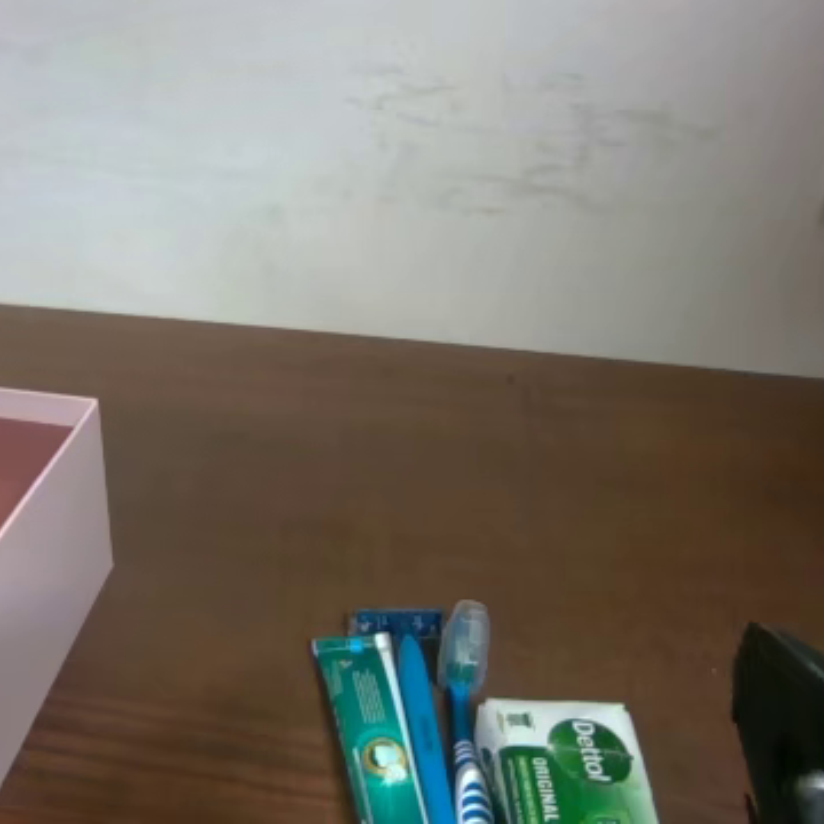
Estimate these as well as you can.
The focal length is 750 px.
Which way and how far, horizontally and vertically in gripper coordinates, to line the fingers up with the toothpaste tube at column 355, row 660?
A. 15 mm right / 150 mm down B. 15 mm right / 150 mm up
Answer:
A
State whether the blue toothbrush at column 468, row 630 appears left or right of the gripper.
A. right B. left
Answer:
A
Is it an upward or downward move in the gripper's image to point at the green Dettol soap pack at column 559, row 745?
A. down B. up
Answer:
A
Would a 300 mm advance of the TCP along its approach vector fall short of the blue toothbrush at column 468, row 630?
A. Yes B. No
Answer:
B
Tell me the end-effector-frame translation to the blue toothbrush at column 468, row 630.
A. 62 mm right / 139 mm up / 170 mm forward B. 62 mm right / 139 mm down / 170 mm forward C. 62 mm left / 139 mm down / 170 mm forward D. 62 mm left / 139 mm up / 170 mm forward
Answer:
B
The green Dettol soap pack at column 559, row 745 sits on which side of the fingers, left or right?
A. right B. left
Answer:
A
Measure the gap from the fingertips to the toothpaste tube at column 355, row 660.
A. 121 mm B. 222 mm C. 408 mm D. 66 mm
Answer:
B
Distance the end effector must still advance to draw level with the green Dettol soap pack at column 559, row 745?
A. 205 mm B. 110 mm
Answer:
B
